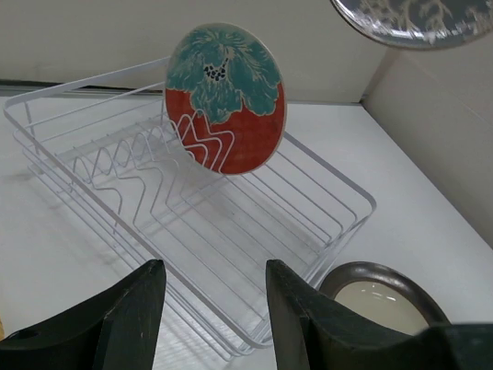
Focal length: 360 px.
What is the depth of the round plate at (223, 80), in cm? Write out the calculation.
Actual size ~ 20.5 cm
Edges: (225, 24), (225, 173)
Apparent size = 173 - 24 = 149 px
Distance from the camera = focal length * actual size / apparent size = 360 * 20.5 / 149 = 49.5 cm
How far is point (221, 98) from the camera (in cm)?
51.5
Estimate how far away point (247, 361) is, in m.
0.429
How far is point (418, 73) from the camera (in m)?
0.863
